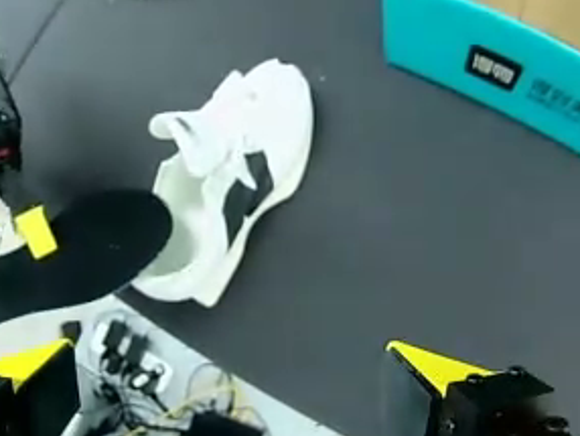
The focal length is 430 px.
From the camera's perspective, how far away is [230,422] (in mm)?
1059

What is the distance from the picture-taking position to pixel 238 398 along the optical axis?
1087 millimetres

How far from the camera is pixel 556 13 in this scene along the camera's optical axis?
44.8 centimetres

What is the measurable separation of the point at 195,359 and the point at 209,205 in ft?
2.810

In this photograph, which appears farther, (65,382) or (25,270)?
(25,270)

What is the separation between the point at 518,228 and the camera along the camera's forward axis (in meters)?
0.426

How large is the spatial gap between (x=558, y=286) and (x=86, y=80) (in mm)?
692

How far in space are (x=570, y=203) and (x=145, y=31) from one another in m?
0.617

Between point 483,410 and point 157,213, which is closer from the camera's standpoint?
point 483,410

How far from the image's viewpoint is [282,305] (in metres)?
0.460

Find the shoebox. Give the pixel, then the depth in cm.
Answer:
(570,27), 44.1 cm

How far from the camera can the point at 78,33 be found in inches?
23.72

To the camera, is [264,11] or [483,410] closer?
[483,410]

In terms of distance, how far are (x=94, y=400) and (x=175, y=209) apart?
0.910 m

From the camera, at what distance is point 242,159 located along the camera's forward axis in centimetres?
41.3

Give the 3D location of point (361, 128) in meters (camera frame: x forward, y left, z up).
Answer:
(0.480, -0.083, 0.101)

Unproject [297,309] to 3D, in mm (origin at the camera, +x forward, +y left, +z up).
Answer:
(457, -9, -98)

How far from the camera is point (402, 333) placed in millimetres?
431
